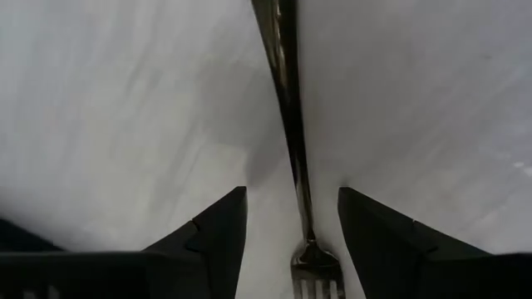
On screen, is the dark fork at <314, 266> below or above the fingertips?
Below.
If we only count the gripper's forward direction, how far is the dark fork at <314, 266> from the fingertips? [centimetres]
1.5 centimetres.
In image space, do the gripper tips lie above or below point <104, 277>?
Above.
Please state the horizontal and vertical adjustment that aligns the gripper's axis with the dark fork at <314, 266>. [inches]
0.6 inches to the right, 1.9 inches down.
